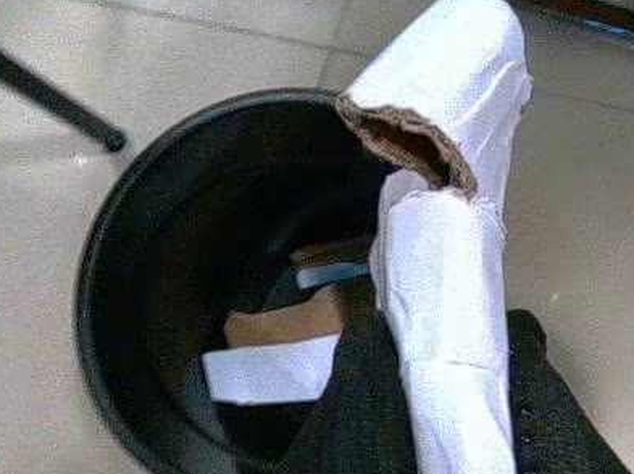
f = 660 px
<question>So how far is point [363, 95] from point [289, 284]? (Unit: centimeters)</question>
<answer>55.6 cm</answer>
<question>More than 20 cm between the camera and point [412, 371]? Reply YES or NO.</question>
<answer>NO</answer>
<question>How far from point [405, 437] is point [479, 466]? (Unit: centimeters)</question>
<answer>0.8 cm</answer>
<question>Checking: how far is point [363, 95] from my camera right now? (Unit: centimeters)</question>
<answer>7.5 cm</answer>
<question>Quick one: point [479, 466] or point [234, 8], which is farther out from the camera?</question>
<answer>point [234, 8]</answer>
